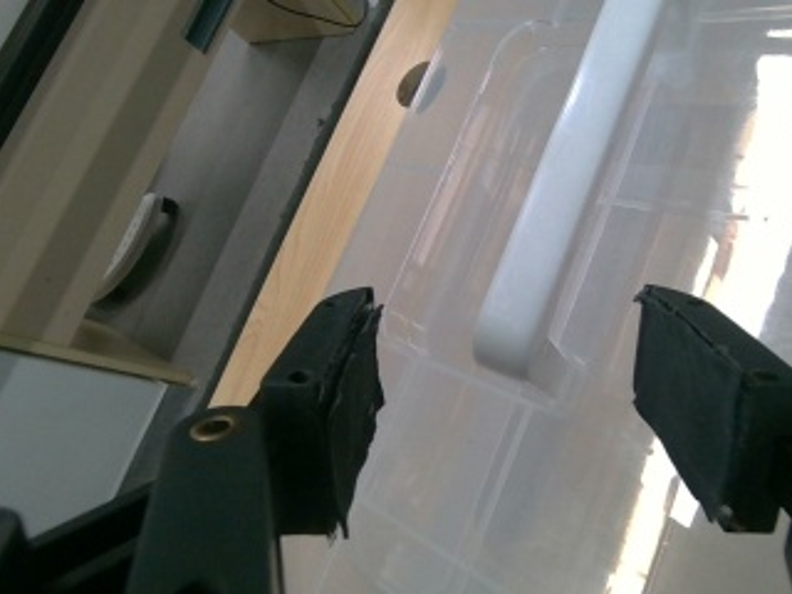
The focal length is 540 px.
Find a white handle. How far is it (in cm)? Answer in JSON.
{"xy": [508, 327], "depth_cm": 10.4}
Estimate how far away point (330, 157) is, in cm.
51.6
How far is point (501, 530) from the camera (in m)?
0.293
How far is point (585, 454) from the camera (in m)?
0.283
